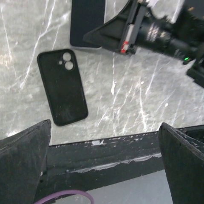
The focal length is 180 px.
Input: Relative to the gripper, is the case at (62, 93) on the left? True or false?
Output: True.
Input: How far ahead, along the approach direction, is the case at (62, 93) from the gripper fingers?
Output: Approx. 0.172 m.
